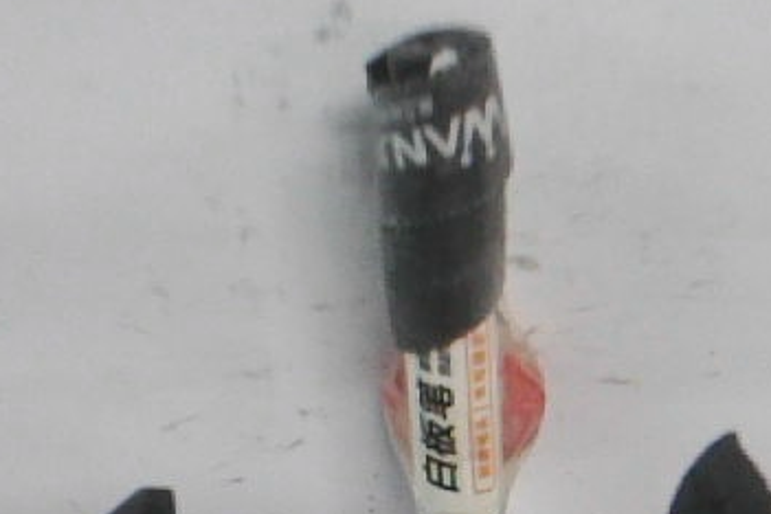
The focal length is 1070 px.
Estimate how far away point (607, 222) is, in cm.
18.7
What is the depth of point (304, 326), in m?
0.200
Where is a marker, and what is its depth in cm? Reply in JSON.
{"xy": [464, 392], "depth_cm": 17.4}
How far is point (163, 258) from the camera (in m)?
0.195
